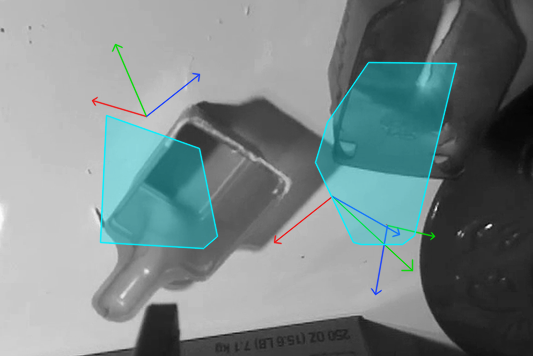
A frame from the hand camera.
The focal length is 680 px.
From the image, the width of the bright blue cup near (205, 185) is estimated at 0.063 m.
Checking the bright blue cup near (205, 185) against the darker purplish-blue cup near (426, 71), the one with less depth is the darker purplish-blue cup.
